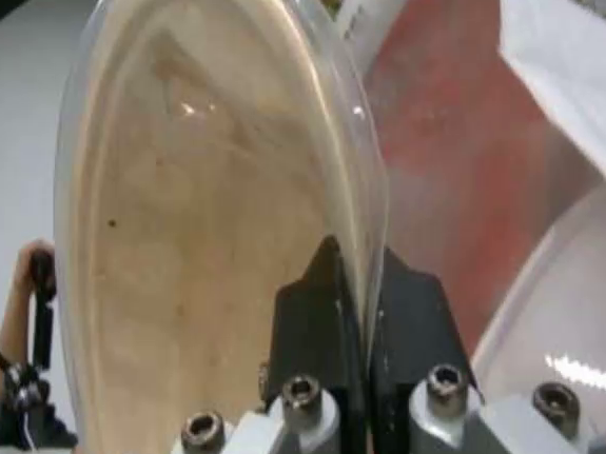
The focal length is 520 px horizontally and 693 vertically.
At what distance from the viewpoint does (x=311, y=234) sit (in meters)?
0.174

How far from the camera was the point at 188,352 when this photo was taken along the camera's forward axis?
0.685 feet

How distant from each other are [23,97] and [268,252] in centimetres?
461.9

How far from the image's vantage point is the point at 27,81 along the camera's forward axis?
4.258 meters

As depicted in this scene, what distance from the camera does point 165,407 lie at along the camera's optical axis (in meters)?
0.210

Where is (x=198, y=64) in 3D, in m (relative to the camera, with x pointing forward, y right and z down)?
(0.160, -0.033, -0.038)

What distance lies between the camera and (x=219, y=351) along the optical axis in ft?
0.687

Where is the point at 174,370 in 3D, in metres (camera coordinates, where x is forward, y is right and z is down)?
(0.209, -0.052, 0.044)

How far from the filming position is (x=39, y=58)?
175.07 inches

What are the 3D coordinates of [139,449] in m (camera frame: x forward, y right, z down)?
(0.208, -0.066, 0.068)

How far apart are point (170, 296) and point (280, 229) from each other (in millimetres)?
55

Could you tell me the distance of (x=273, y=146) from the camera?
0.552 feet

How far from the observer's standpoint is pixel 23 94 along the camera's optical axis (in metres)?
4.154

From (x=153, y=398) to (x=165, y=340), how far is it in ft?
0.062

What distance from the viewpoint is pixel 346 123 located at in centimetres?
12.3
